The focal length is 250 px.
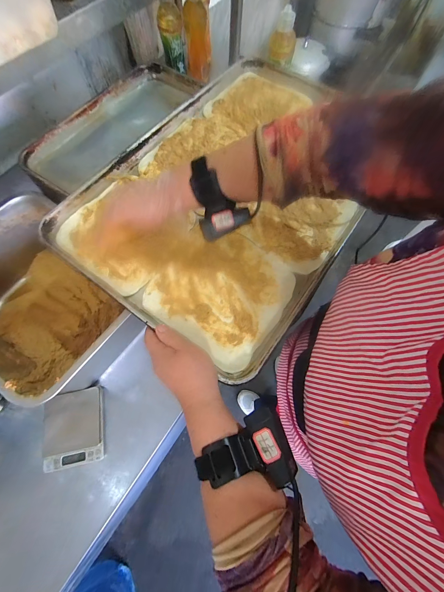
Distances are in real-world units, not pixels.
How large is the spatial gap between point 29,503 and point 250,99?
2.995 feet

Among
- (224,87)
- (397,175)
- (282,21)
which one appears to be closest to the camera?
(397,175)

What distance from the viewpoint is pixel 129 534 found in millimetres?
1007

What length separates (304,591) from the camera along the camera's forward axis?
19.6cm

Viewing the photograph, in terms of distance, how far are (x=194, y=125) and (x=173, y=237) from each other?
27.2 centimetres

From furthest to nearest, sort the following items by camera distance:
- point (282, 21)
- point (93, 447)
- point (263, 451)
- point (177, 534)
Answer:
point (177, 534)
point (282, 21)
point (93, 447)
point (263, 451)

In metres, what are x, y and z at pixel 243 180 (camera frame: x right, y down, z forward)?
(0.027, -0.147, 0.315)

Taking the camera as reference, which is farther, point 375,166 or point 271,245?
point 271,245

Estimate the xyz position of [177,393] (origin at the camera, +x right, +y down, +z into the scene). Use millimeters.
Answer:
(-52, 115, 289)

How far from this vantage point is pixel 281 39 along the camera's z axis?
625mm

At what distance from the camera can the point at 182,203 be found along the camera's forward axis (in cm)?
31.9

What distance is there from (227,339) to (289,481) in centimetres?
16.8

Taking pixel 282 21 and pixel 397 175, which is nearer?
pixel 397 175

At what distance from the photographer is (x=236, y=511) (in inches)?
8.66

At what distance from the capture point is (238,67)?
54.7cm

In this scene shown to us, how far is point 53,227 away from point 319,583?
535 mm

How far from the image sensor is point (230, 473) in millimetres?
233

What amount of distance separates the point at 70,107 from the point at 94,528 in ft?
3.571

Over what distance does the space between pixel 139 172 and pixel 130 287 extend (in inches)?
8.87

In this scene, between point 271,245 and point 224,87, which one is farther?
point 224,87

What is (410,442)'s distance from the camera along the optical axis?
0.553ft

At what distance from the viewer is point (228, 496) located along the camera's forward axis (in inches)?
8.92

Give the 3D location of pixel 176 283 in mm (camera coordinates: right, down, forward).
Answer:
(-68, -18, 370)
